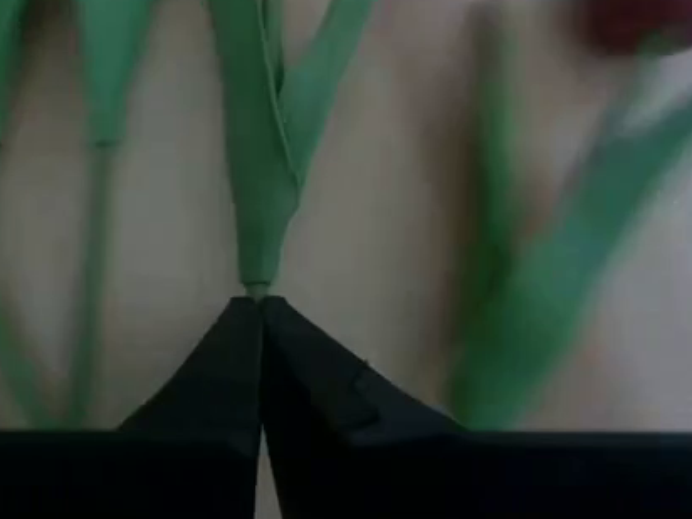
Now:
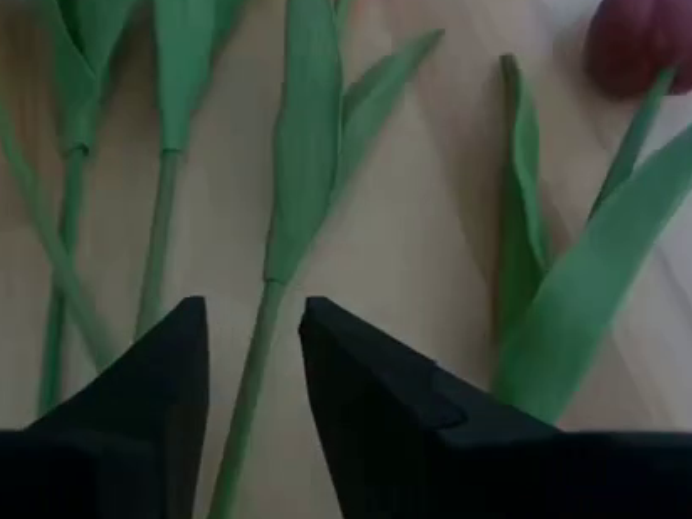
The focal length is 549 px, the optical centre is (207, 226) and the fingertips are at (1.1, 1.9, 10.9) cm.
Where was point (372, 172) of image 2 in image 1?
[331, 146]
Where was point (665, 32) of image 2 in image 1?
out of view
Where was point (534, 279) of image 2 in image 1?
[497, 269]
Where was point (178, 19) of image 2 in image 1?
out of view
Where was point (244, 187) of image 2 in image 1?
[189, 175]
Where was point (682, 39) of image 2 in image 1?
out of view
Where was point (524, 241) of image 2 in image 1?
[487, 226]
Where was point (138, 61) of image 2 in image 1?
[57, 12]
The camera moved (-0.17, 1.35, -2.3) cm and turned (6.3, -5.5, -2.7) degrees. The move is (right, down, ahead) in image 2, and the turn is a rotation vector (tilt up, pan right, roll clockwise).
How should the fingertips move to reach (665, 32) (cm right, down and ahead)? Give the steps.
In image 1: out of view, so can't triangulate
Depth ≈ 14.1 cm
Right of the camera = (x - centre x) * depth / focal length = (665 - 207) * 14.1 / 549 = 11.8 cm
Down from the camera = (y - centre y) * depth / focal length = (32 - 226) * 14.1 / 549 = -5.0 cm
From the fingertips = (right, down, depth) - fingertips = (11.8, -5.0, 14.1) - (1.1, 1.9, 10.9) = (10.7, -6.9, 3.2) cm
Between the fingers? no
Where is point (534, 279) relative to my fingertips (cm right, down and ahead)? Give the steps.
In image 1: (497, 269)
Lens distortion: small
Without the rotation = (497, 269) rotated by (-6.3, 5.5, 2.7) degrees = (570, 351)
Parallax in y = 351 - 279 = 72 px
Pixels from centre = 351 - 226 = 125 px
Depth = (focal length * move down - pixels from centre * move ahead) / parallax = (549 * 1.35 - 125 * (-2.3)) / 72 = (741.15 - (-287.5)) / 72 = 1028.65 / 72 = 14.3 cm
Right of the camera = (x - centre x) * depth / focal length = (534 - 207) * 14.3 / 549 = 8.5 cm
Down from the camera = (y - centre y) * depth / focal length = (279 - 226) * 14.3 / 549 = 1.4 cm
From the fingertips = (right, down, depth) - fingertips = (8.5, 1.4, 14.3) - (1.1, 1.9, 10.9) = (7.4, -0.5, 3.4) cm
Between the fingers? no
